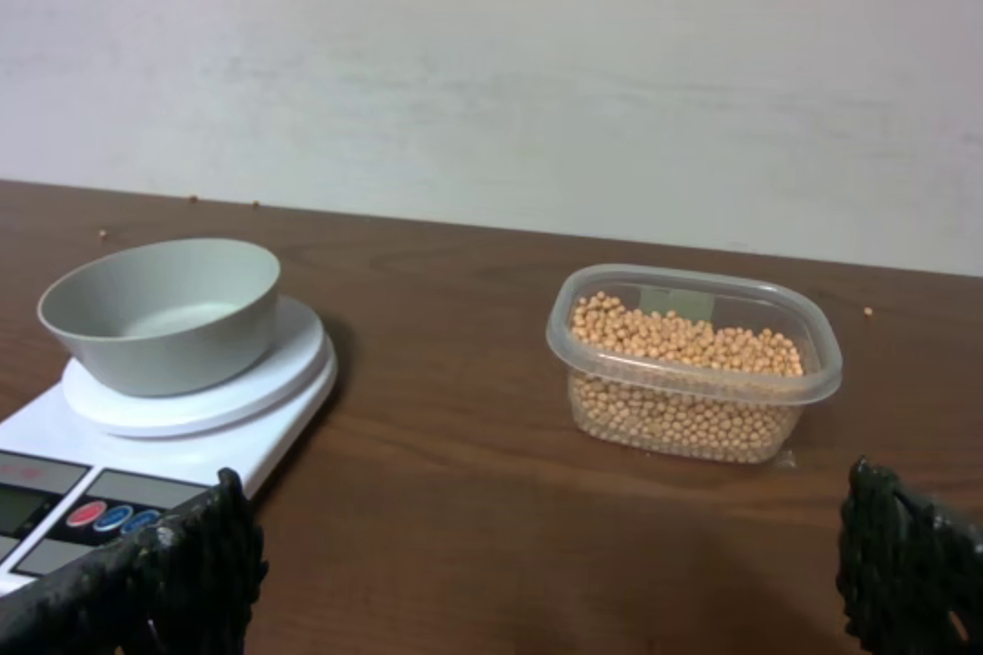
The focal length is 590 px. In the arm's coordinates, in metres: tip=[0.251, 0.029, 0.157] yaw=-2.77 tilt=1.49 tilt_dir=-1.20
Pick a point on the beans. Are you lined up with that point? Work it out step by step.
Beans: at (692, 346)
Going straight down, the gripper lands: below the picture
Offset right in the picture ≈ 0.091 m
Offset up in the picture ≈ 0.234 m
Picture right, in the arm's axes = (cos(yaw), sin(yaw)) = (cos(-2.77), sin(-2.77)) = (-0.932, -0.363)
Picture up, in the arm's axes = (-sin(yaw), cos(yaw)) = (0.363, -0.932)
Move = offset right * picture right + offset up * picture up = 0.091 * (-0.932, -0.363) + 0.234 * (0.363, -0.932) = (0.000, -0.251) m
Target = tip + move = (0.251, 0.029) + (0.000, -0.251) = (0.251, -0.222) m
Length of the move = sqrt(0.000^2 + (-0.251)^2) = 0.251 m
Lined up (within 0.02 m)? 0.251 >= 0.02, so no
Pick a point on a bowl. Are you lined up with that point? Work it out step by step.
Bowl: at (159, 313)
Going straight down, the gripper lands: below the picture
Offset right in the picture ≈ -0.239 m
Offset up in the picture ≈ 0.259 m
Picture right, in the arm's axes = (cos(yaw), sin(yaw)) = (cos(-2.77), sin(-2.77)) = (-0.932, -0.363)
Picture up, in the arm's axes = (-sin(yaw), cos(yaw)) = (0.363, -0.932)
Move = offset right * picture right + offset up * picture up = -0.239 * (-0.932, -0.363) + 0.259 * (0.363, -0.932) = (0.317, -0.155) m
Target = tip + move = (0.251, 0.029) + (0.317, -0.155) = (0.568, -0.126) m
Length of the move = sqrt(0.317^2 + (-0.155)^2) = 0.353 m
Lined up (within 0.02 m)? 0.353 >= 0.02, so no
